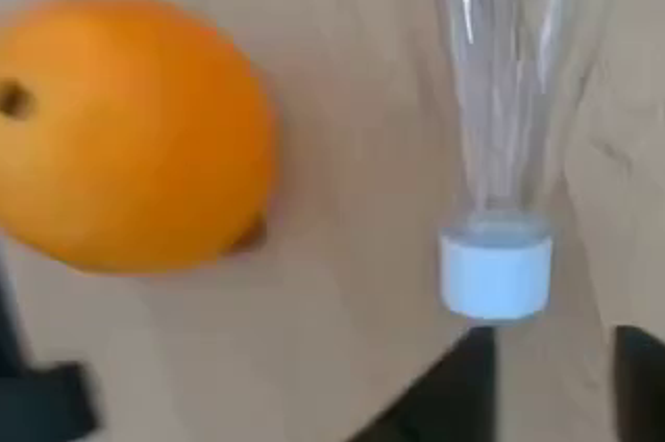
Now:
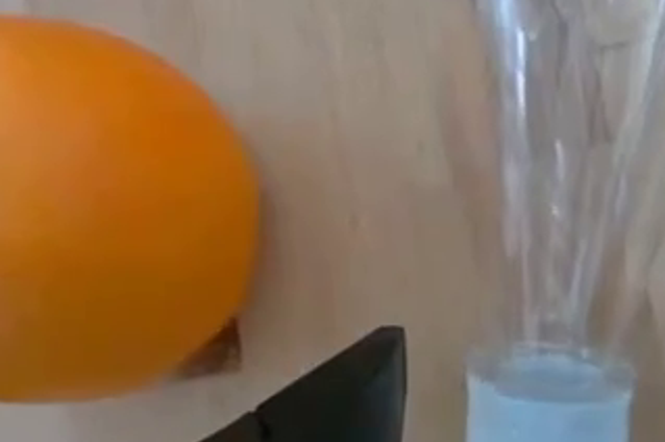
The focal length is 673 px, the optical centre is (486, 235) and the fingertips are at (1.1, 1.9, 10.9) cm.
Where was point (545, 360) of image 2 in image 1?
[492, 222]
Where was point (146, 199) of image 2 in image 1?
[212, 130]
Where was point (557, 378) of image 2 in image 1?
[501, 234]
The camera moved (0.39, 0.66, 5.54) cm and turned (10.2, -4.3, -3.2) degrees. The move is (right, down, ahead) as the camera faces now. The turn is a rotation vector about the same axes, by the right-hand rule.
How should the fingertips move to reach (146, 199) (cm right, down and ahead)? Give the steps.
Match in image 1: (212, 130)
Lens distortion: small
Corrected for the turn = (212, 130) rotated by (-10.2, 4.3, 3.2) degrees = (275, 239)
Disparity in x = 275 - 146 = 129 px
Pixels from centre = 275 - 486 = -211 px
Depth = (focal length * move right - pixels from centre * move ahead) / disparity = (673 * 0.39 - (-211) * 5.54) / 129 = (262.47 - (-1168.94)) / 129 = 1431.41 / 129 = 11.1 cm
Right of the camera = (x - centre x) * depth / focal length = (146 - 486) * 11.1 / 673 = -5.6 cm
Down from the camera = (y - centre y) * depth / focal length = (199 - 235) * 11.1 / 673 = -0.6 cm
Offset = (right, down, depth) - fingertips = (-5.6, -0.6, 11.1) - (1.1, 1.9, 10.9) = (-6.7, -2.5, 0.2) cm
Would the fingertips close on that exact spot? no
